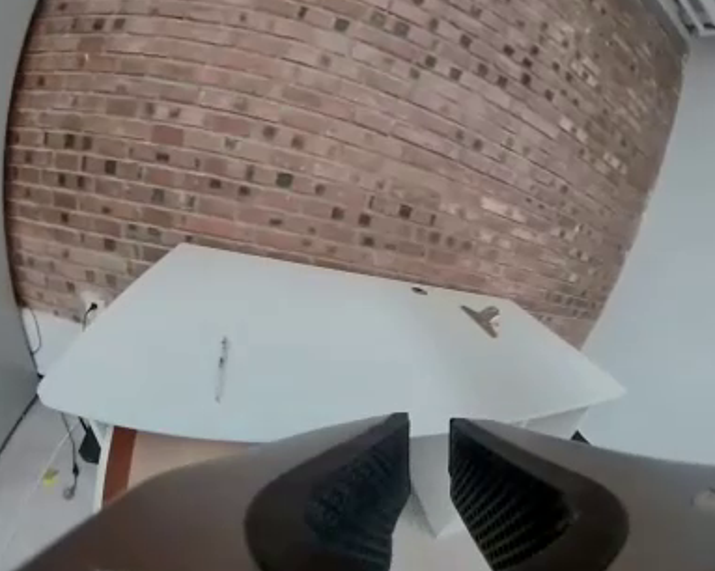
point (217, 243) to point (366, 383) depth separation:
38.9 cm.
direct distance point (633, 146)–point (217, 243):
179.6 cm.
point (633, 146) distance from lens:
85.1 cm.
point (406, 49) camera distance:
67.7 cm.
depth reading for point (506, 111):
77.0 cm.
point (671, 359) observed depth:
81.6 cm.
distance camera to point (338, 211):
85.7 cm.
